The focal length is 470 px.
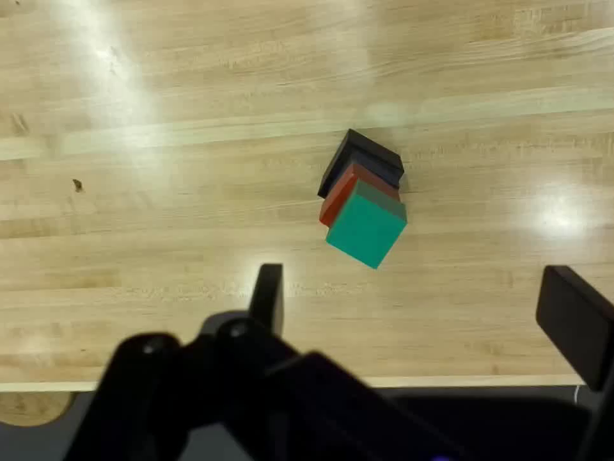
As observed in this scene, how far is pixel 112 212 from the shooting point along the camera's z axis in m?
0.610

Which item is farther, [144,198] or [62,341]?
[62,341]

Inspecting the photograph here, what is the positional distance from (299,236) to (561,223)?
308 millimetres

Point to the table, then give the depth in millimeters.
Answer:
(173, 250), 617 millimeters

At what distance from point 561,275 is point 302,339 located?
0.517 metres

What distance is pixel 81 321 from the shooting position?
681 millimetres

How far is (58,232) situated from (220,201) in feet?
0.754

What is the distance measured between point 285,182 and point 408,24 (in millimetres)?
217

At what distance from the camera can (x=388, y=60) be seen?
0.495 meters

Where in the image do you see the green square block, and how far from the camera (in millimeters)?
(368, 224), 379 millimeters

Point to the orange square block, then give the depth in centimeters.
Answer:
(337, 199), 40.0 centimeters

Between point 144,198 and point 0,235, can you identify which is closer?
point 144,198

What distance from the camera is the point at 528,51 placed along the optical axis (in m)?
0.472

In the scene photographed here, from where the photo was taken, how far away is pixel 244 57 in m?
0.517

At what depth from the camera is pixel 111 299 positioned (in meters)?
0.661

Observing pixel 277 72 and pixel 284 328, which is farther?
pixel 284 328

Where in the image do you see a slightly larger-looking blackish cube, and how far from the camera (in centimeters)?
[368, 146], 48.6 centimeters

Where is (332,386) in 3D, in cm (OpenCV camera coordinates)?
(0.5, 2.9, 8.7)

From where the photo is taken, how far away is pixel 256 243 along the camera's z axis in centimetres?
59.4

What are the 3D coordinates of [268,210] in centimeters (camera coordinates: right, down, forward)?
(-4.6, -2.5, 57.5)

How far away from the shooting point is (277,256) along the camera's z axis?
0.597 meters
